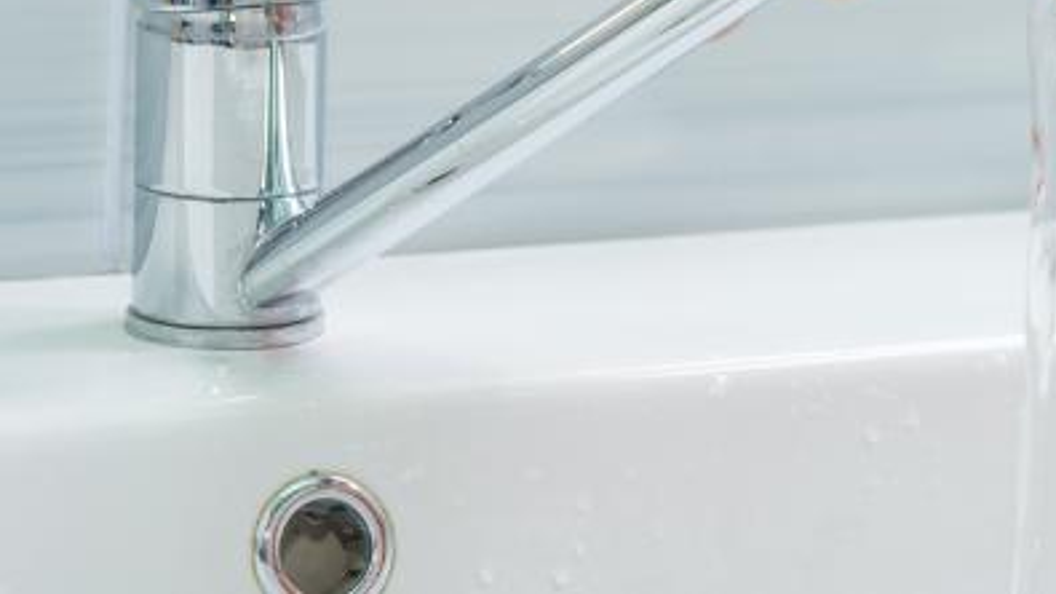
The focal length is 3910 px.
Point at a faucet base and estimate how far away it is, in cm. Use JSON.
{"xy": [223, 333], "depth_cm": 99.1}
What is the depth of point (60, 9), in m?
1.040
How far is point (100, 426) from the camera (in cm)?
95.1
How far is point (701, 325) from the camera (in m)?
1.036
